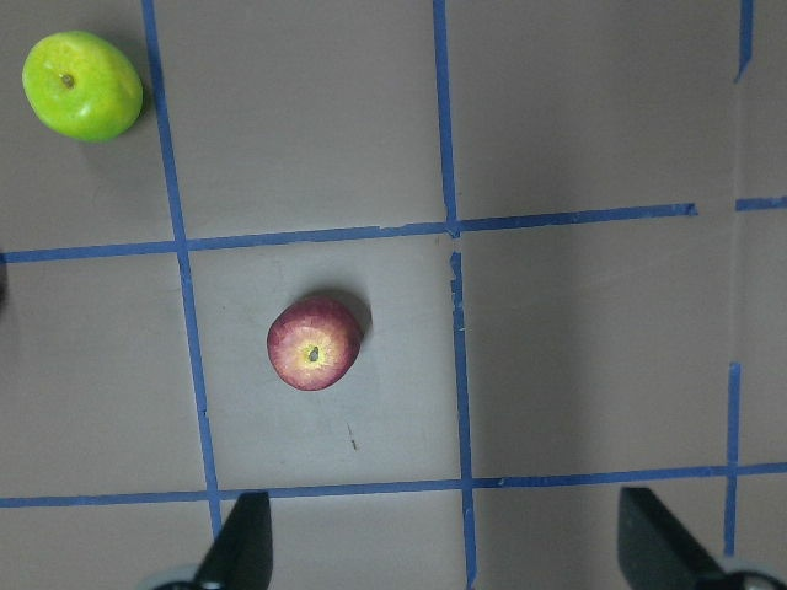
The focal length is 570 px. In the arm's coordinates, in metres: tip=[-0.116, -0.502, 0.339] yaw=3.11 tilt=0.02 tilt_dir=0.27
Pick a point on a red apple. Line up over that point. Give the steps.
Red apple: at (315, 334)
Where the gripper would land: (422, 314)
Error right in the picture ≈ -0.086 m
Error up in the picture ≈ -0.005 m
Picture right, in the arm's axes = (cos(yaw), sin(yaw)) = (cos(3.11), sin(3.11)) = (-1.000, 0.032)
Picture up, in the arm's axes = (-sin(yaw), cos(yaw)) = (-0.032, -1.000)
Move = error right × picture right + error up × picture up = -0.086 × (-1.000, 0.032) + (-0.005) × (-0.032, -1.000) = (0.086, 0.002) m
Goal = tip + move = (-0.116, -0.502) + (0.086, 0.002) = (-0.030, -0.500) m
Distance to move = √(0.086² + 0.002²) = 0.086 m
Lined up to begin with (within 0.02 m)? 0.086 ≥ 0.02, so no
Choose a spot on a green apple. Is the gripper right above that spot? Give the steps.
Green apple: at (83, 86)
Where the gripper would land: (422, 314)
Error right in the picture ≈ -0.254 m
Error up in the picture ≈ 0.188 m
Picture right, in the arm's axes = (cos(yaw), sin(yaw)) = (cos(3.11), sin(3.11)) = (-1.000, 0.032)
Picture up, in the arm's axes = (-sin(yaw), cos(yaw)) = (-0.032, -1.000)
Move = error right × picture right + error up × picture up = -0.254 × (-1.000, 0.032) + 0.188 × (-0.032, -1.000) = (0.248, -0.196) m
Goal = tip + move = (-0.116, -0.502) + (0.248, -0.196) = (0.132, -0.698) m
Distance to move = √(0.248² + (-0.196)²) = 0.316 m
Lined up (within 0.02 m)? 0.316 ≥ 0.02, so no
